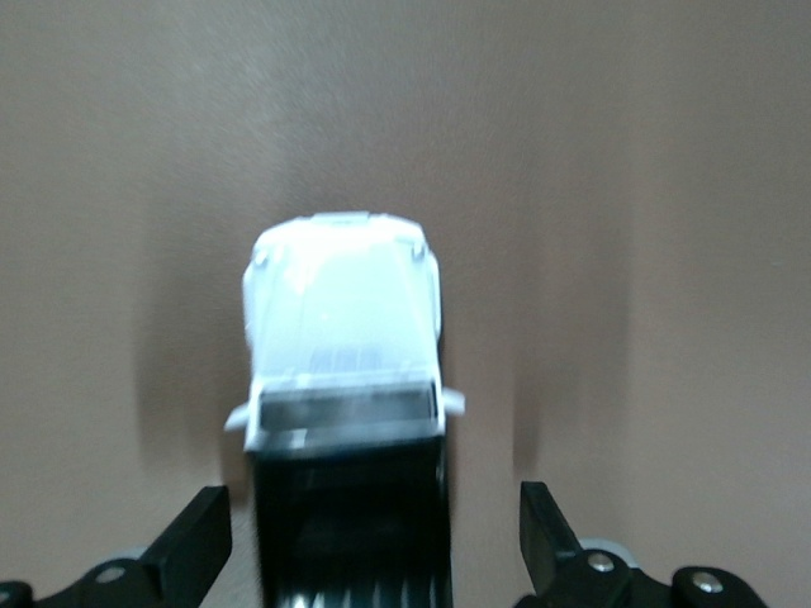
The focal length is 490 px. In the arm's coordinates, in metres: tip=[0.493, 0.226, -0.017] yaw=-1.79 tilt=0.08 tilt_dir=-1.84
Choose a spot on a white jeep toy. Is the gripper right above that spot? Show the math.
White jeep toy: pixel (345, 379)
Spot straight below the gripper: (378, 495)
Error right in the image: about -0.008 m
Error up in the image: about 0.048 m
Image right, in the arm's axes = (cos(yaw), sin(yaw)) = (cos(-1.79), sin(-1.79)) = (-0.217, -0.976)
Image up, in the arm's axes = (-sin(yaw), cos(yaw)) = (0.976, -0.217)
Move = error right * image right + error up * image up = -0.008 * (-0.217, -0.976) + 0.048 * (0.976, -0.217) = (0.049, -0.003) m
New position = tip + move = (0.493, 0.226) + (0.049, -0.003) = (0.542, 0.223) m
Distance to move = sqrt(0.049^2 + (-0.003)^2) = 0.049 m
Lined up (within 0.02 m)? 0.049 >= 0.02, so no
